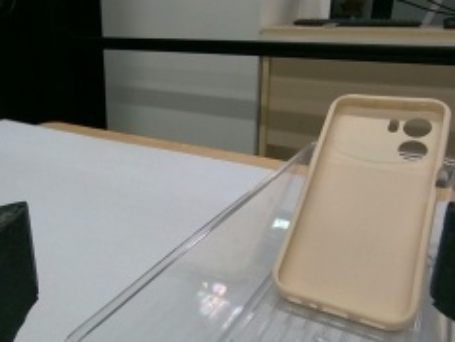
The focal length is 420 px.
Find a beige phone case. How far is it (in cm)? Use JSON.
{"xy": [367, 216], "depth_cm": 26.0}
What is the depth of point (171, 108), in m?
1.747
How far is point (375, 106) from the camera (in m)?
0.307
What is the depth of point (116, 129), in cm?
195.1
